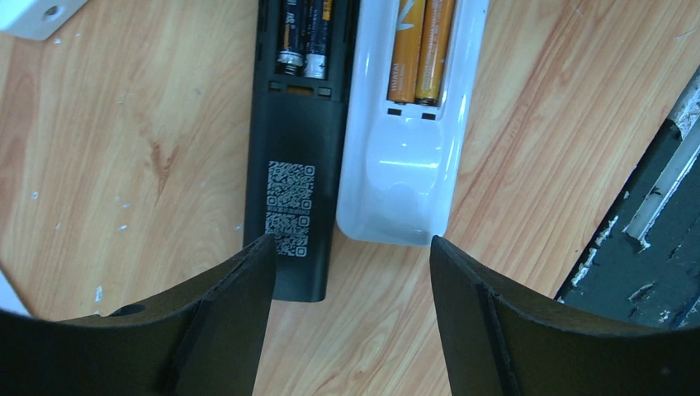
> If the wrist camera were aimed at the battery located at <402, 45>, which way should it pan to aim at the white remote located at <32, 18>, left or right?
left
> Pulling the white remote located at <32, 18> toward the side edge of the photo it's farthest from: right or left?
right
